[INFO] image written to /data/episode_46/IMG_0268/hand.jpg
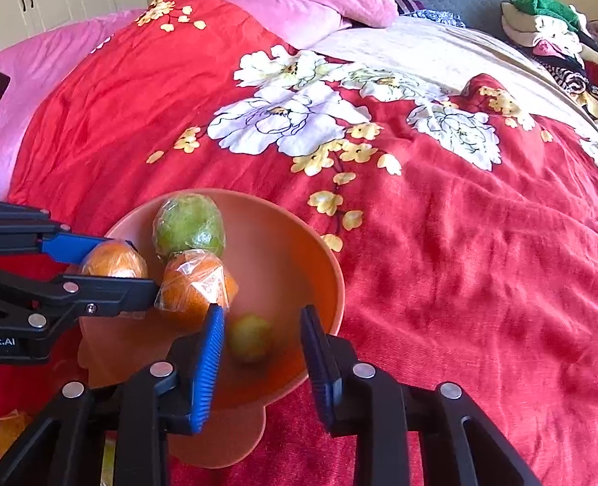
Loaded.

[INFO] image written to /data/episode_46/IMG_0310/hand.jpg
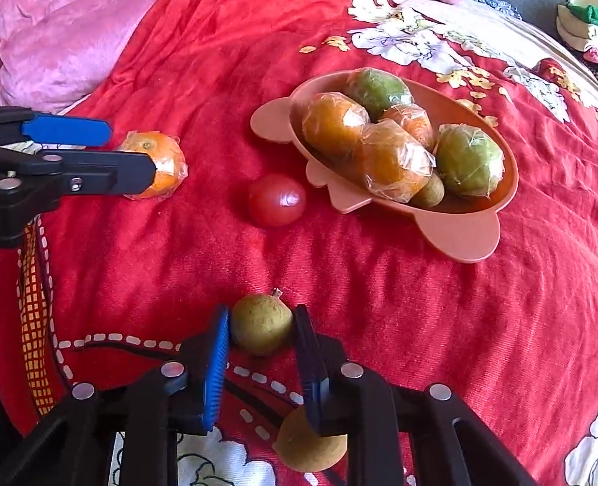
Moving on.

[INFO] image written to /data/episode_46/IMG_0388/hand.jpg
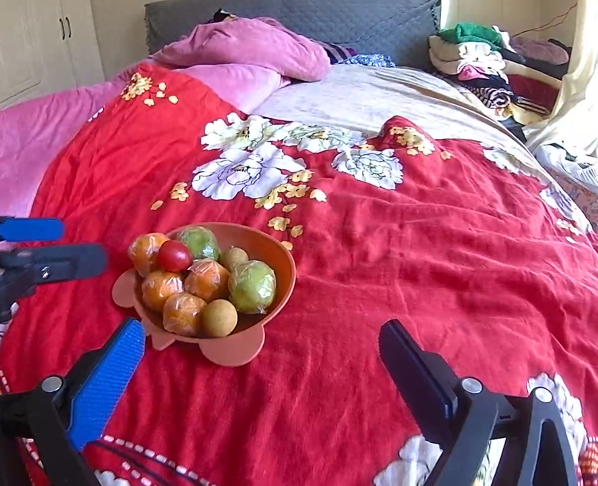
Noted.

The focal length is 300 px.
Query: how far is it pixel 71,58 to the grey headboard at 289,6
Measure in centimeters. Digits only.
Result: 192.4
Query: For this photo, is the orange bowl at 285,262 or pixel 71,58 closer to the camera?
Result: orange bowl at 285,262
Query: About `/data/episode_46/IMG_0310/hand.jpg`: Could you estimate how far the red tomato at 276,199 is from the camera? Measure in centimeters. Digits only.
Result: 13.9
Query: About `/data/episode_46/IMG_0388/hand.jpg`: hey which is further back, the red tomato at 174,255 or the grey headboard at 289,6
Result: grey headboard
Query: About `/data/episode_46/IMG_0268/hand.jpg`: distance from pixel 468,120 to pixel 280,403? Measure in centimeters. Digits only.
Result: 30.8
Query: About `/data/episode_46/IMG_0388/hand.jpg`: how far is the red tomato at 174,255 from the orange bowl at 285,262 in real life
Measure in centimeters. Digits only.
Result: 9.7
